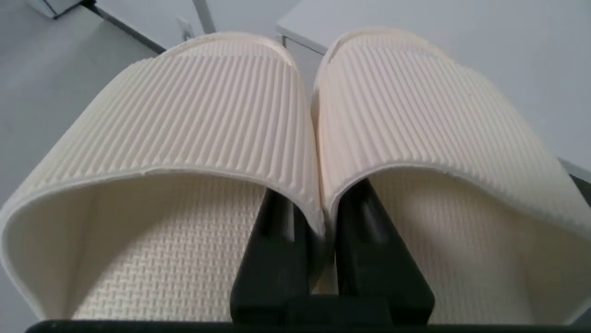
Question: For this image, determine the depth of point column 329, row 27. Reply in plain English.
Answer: That's 361 millimeters.

